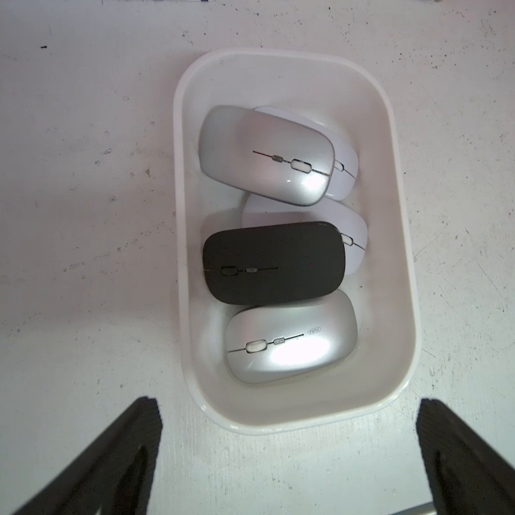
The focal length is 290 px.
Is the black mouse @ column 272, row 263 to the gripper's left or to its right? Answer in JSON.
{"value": "left"}
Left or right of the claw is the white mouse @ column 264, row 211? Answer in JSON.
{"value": "left"}
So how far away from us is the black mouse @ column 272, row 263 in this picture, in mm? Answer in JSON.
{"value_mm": 218}
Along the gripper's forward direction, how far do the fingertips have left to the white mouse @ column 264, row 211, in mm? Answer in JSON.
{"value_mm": 166}
